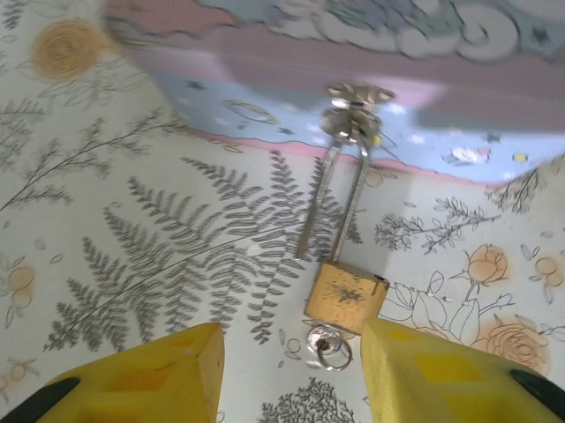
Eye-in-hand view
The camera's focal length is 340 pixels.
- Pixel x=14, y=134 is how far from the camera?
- 186 millimetres
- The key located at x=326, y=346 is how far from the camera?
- 154 millimetres
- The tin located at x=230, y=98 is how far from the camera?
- 134 millimetres
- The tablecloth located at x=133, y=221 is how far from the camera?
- 171 millimetres
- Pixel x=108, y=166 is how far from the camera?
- 179 millimetres
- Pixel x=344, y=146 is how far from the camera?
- 158 millimetres
